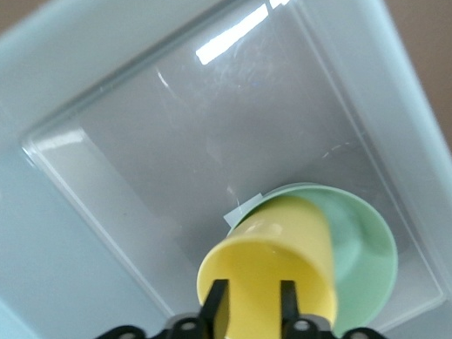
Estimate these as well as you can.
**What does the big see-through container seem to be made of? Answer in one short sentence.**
It seems to be made of clear plastic.

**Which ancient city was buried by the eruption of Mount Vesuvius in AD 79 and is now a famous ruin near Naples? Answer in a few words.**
Pompeii

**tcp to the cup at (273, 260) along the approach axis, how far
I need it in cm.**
9.2cm

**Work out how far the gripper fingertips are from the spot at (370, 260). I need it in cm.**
12.1cm

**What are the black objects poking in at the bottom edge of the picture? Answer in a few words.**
The gripper's fingers

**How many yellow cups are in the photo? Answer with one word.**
One

